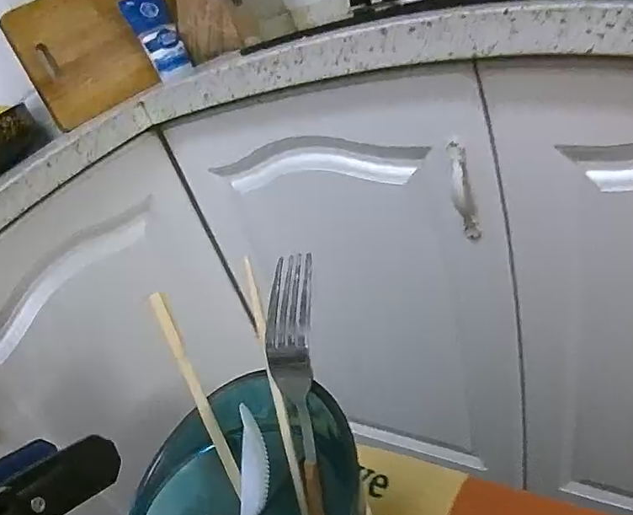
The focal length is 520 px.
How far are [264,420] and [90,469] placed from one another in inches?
4.21

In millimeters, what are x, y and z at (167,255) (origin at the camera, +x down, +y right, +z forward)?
(-8, -213, 736)

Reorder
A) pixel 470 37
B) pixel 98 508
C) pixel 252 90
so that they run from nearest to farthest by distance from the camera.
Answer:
1. pixel 470 37
2. pixel 252 90
3. pixel 98 508

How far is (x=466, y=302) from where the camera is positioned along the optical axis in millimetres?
595

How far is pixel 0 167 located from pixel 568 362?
94.1cm

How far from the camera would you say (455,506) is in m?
0.297

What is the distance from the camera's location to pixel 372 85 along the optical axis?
50.3cm

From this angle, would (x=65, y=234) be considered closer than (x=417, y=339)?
Yes

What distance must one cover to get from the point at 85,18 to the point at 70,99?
0.582ft

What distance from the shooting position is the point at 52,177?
0.565 metres

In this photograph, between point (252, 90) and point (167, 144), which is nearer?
point (252, 90)

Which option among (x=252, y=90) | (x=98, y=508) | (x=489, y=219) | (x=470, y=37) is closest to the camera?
(x=470, y=37)

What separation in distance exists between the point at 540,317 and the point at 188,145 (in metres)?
0.498

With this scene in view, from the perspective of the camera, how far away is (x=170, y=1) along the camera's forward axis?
976 mm

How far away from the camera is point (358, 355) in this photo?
30.52 inches

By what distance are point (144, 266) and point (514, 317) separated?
19.22 inches

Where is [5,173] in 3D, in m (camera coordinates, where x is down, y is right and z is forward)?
(-0.189, -0.552, 0.824)

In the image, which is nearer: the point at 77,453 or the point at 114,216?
the point at 77,453

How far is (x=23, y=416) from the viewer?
1.794 feet

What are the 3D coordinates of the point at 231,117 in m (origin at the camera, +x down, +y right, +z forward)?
(-0.178, -0.101, 0.626)

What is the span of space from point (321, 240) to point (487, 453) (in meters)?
0.409

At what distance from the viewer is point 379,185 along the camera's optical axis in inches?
22.53

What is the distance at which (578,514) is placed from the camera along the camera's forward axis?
262mm
